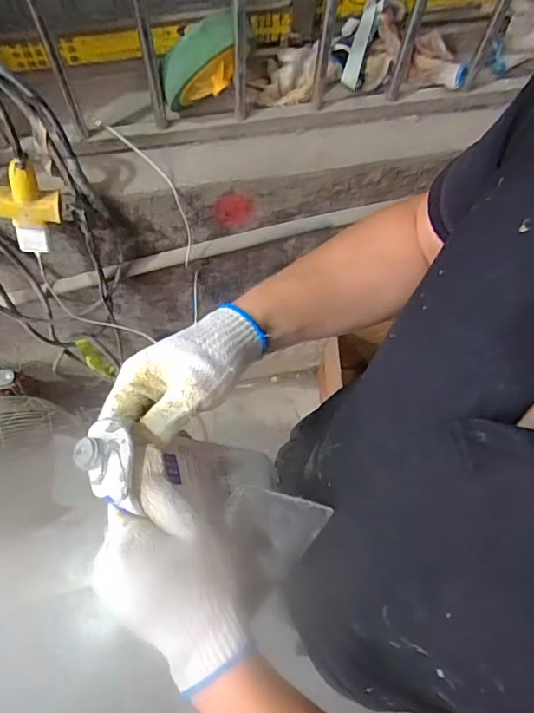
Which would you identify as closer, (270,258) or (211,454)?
(211,454)

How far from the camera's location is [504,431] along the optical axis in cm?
22.4

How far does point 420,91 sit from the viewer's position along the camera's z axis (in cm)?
83.3

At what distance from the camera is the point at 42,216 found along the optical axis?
28.95 inches

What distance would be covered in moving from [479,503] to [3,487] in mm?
1332

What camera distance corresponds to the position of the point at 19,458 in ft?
4.25

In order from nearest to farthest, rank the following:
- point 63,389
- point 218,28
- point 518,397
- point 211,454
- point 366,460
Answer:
point 518,397
point 366,460
point 211,454
point 218,28
point 63,389

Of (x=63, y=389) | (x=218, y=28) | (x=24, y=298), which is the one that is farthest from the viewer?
(x=63, y=389)

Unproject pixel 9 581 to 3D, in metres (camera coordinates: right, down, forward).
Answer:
(-0.706, 0.620, 1.357)

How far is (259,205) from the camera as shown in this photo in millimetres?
876

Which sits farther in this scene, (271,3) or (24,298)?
(24,298)

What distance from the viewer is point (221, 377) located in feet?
1.27

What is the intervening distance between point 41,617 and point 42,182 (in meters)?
1.16

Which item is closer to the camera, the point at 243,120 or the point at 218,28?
the point at 218,28

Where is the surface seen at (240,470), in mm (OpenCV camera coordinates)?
(-22, 97, 426)

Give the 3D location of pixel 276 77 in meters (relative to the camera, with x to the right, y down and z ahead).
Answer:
(0.012, -0.410, 0.817)

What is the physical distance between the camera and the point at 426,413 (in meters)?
0.29

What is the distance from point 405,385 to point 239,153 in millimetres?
620

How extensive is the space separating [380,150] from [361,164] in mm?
37

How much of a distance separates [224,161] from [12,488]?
1.00 meters

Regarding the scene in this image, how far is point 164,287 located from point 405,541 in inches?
32.79

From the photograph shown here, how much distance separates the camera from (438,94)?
32.89 inches

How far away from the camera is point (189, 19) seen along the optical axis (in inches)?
31.61
